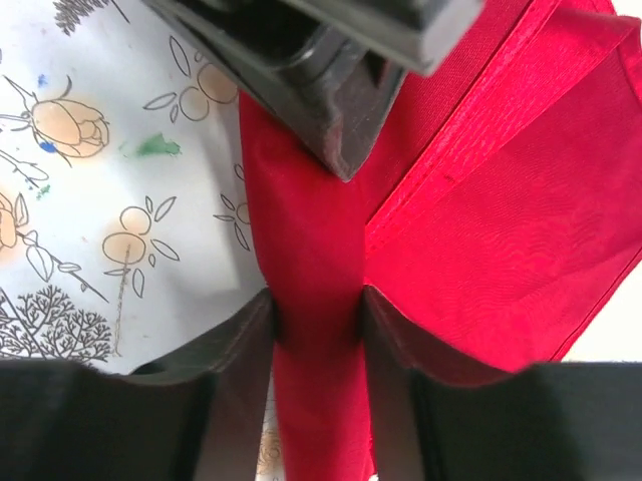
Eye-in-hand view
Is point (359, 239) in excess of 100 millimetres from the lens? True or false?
True
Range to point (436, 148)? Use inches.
Roughly 5.6 inches.
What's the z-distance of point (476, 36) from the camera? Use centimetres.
13.4 centimetres from the camera.
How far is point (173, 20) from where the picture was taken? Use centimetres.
7.5 centimetres from the camera.
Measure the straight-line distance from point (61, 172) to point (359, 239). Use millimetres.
My estimate is 95 millimetres.
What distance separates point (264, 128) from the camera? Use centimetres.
11.8 centimetres from the camera.
